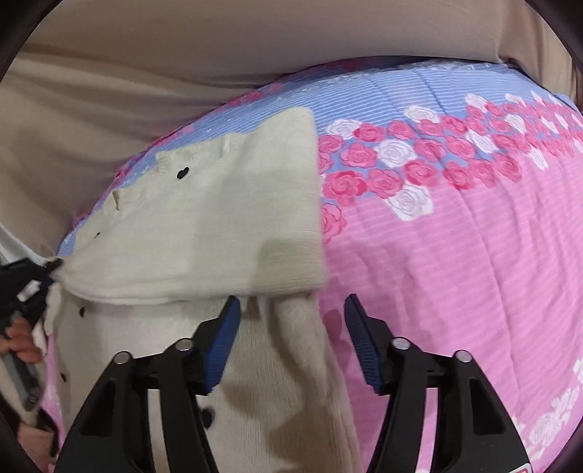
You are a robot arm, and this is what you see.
Checking: how far is the spot at (x=444, y=174) from my camera right now?
[A] 537 millimetres [B] 277 millimetres [C] 143 millimetres
=> [C]
Checking: how far is the spot at (x=153, y=247) from my camera right now?
[A] 302 millimetres [B] 174 millimetres
=> [B]
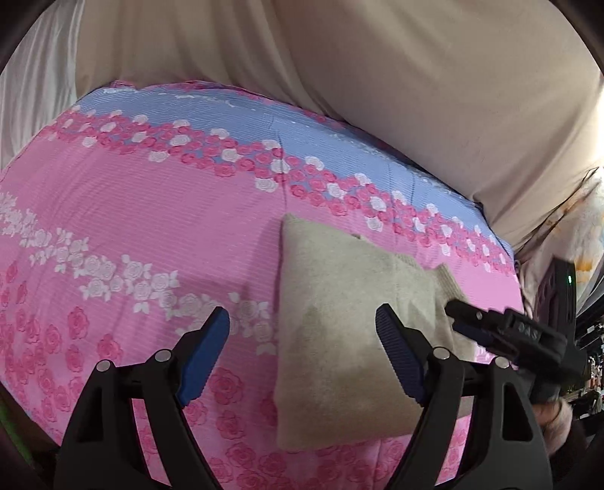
Checking: how far is the spot at (x=196, y=188) from my camera right now?
[A] 630 millimetres [B] 359 millimetres [C] 204 millimetres [D] 116 millimetres
=> [B]
Checking: how far is the spot at (x=235, y=299) from my camera right now?
[A] 103 millimetres [B] 295 millimetres [C] 174 millimetres
=> [B]
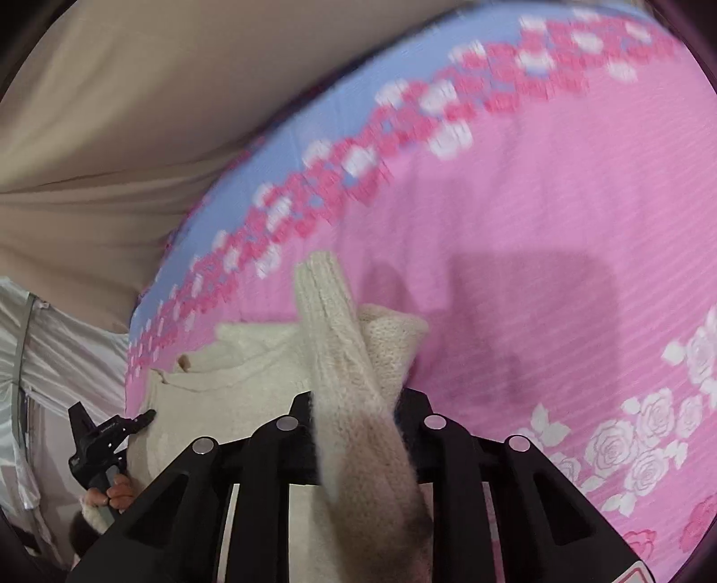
Checking: how far is the spot at (x=339, y=115) from my camera right now?
[A] 266 millimetres [B] 973 millimetres [C] 509 millimetres
=> [A]
Checking: how far is the spot at (x=521, y=109) from my camera right now?
[A] 71 millimetres [B] 137 millimetres
=> [B]
